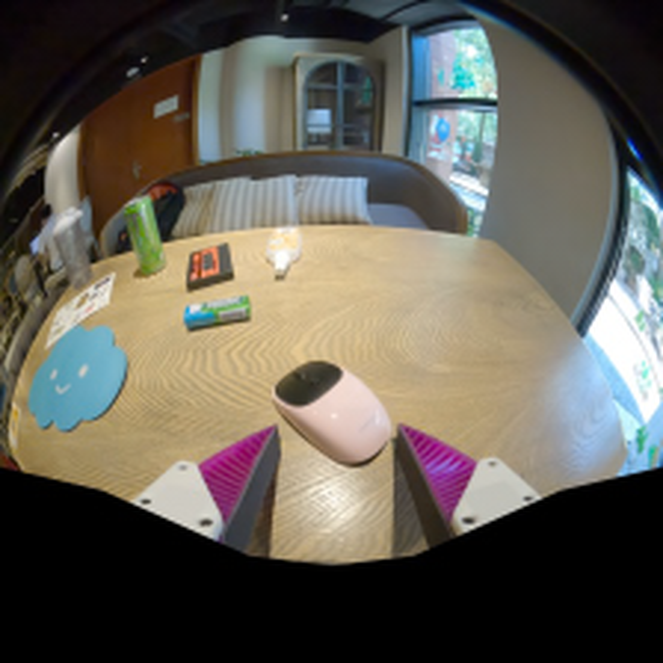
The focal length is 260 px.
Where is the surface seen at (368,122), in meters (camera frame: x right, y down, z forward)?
(0.367, -2.091, 1.946)

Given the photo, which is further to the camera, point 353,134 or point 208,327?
point 353,134

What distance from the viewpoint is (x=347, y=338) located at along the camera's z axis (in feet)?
0.94

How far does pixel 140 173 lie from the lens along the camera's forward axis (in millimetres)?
1924

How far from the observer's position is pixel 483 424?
0.675 feet

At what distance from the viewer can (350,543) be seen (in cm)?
13.7

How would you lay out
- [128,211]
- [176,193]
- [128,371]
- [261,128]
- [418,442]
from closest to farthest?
[418,442]
[128,371]
[128,211]
[176,193]
[261,128]

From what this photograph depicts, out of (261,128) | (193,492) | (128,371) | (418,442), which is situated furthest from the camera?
(261,128)

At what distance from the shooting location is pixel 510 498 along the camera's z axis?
6.1 centimetres

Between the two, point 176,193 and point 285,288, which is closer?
point 285,288

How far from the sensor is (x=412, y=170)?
46.03 inches

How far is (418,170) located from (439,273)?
1101mm

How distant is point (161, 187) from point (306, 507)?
1.75m

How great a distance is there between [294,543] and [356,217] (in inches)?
43.00

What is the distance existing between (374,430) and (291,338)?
142 mm

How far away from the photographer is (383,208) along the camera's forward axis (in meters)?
1.19

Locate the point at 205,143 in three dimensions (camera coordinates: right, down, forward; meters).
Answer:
(-1.356, -2.011, 1.956)

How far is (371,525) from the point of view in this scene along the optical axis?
14.8 centimetres

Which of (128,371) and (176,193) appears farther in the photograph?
(176,193)

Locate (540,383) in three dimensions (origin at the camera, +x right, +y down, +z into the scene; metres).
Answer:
(0.258, 0.065, 0.237)

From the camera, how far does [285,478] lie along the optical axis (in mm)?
175

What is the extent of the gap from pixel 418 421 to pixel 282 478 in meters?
0.13

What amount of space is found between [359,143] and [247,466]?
2.81 m
